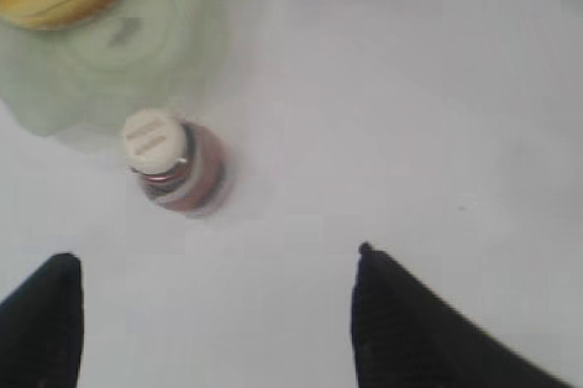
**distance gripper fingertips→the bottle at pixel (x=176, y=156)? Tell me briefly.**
The bottle at pixel (x=176, y=156) is located 18.2 cm from the end effector's fingertips.

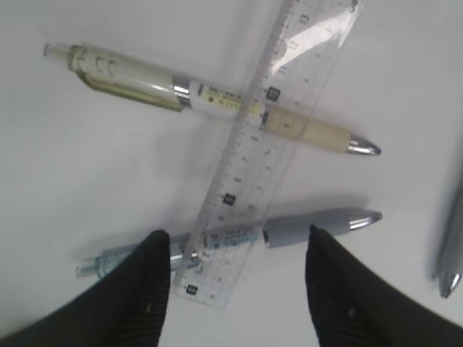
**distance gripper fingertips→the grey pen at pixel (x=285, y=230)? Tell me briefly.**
The grey pen at pixel (x=285, y=230) is located 5.2 cm from the end effector's fingertips.

